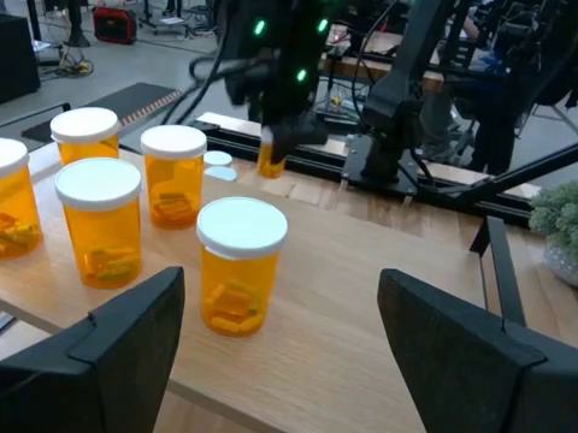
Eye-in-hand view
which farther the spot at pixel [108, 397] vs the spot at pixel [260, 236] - the spot at pixel [260, 236]
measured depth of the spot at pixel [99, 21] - 403.4 cm
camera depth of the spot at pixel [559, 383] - 5.5 cm
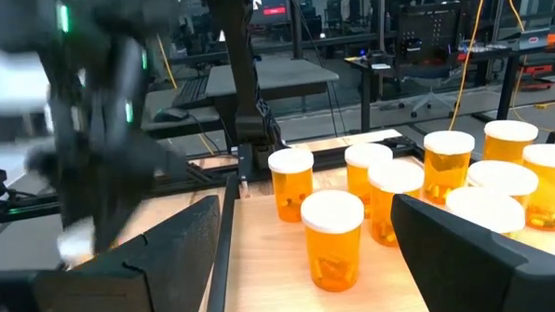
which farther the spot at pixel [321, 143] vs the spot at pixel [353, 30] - the spot at pixel [353, 30]
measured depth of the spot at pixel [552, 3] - 382.8 cm
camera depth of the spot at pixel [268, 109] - 66.3 cm
